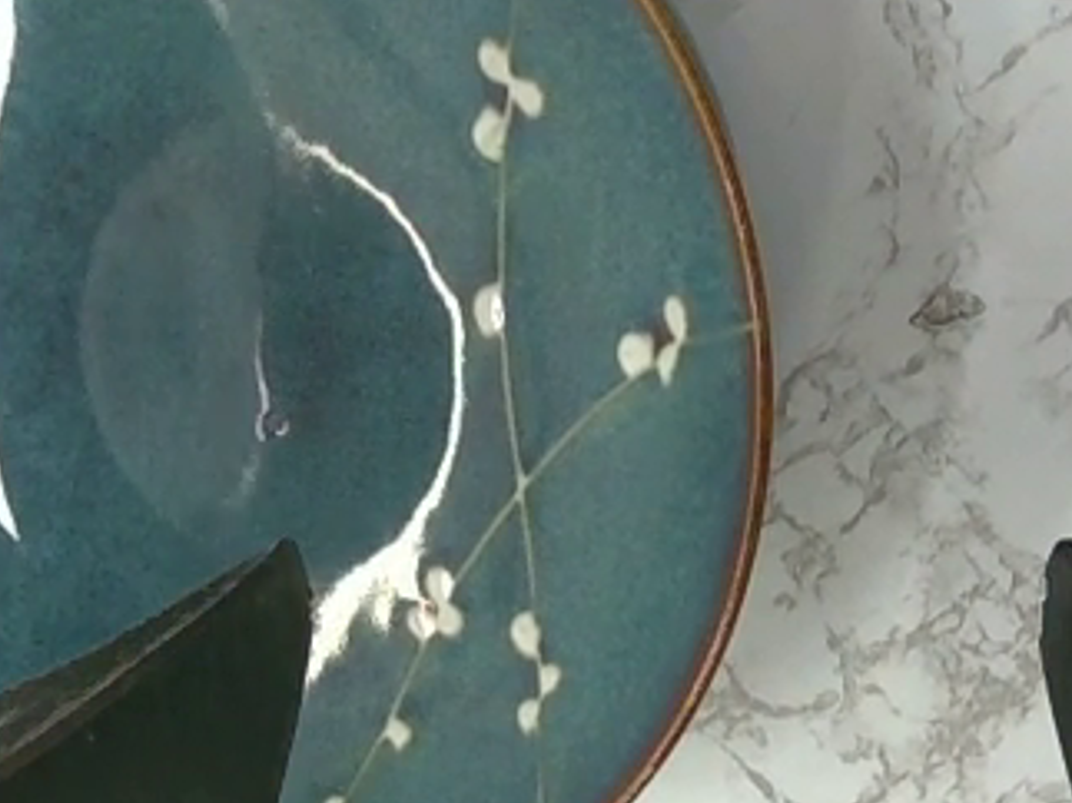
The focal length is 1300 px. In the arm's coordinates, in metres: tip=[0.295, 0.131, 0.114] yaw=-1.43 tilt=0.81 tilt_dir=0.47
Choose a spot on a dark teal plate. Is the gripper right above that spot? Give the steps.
Dark teal plate: at (247, 160)
Going straight down, the gripper lands at: (851, 456)
Offset right in the image ≈ -0.108 m
Offset up in the image ≈ 0.056 m
Image right, in the arm's axes = (cos(yaw), sin(yaw)) = (cos(-1.43), sin(-1.43)) = (0.140, -0.990)
Image up, in the arm's axes = (-sin(yaw), cos(yaw)) = (0.990, 0.140)
Move = offset right * image right + offset up * image up = -0.108 * (0.140, -0.990) + 0.056 * (0.990, 0.140) = (0.040, 0.115) m
Goal = tip + move = (0.295, 0.131) + (0.040, 0.115) = (0.335, 0.246) m
Distance to move = sqrt(0.040^2 + 0.115^2) = 0.122 m
Lined up (within 0.02 m)? 0.122 >= 0.02, so no
